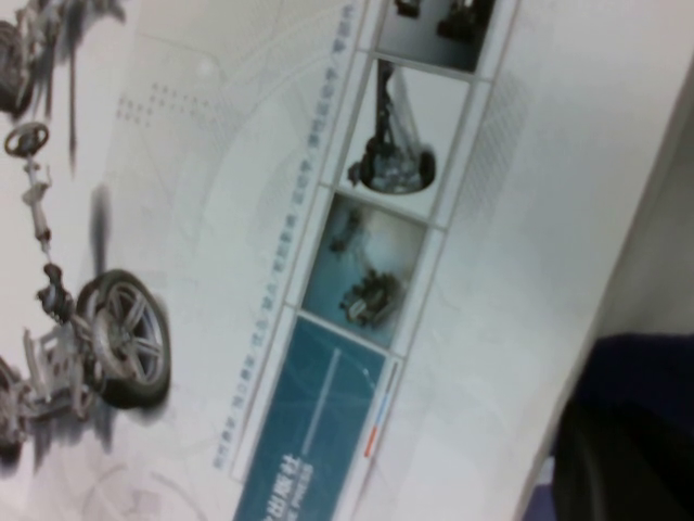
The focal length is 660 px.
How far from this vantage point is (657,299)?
271mm

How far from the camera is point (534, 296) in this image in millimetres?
261

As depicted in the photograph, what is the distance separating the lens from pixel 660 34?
0.24 m

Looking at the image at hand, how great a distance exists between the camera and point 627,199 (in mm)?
246

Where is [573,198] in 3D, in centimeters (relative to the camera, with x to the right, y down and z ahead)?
(8.7, -2.9, 25.3)

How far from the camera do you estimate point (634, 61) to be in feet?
0.79

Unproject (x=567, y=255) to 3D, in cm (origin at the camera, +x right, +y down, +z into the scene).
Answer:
(8.6, -0.7, 25.5)

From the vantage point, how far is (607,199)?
0.25 m

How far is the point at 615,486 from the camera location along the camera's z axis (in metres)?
0.09

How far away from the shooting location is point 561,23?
9.86 inches

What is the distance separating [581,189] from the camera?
9.90 inches

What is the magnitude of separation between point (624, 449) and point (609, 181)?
172 mm

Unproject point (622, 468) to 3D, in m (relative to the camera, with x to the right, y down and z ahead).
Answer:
(0.038, 0.027, 0.091)
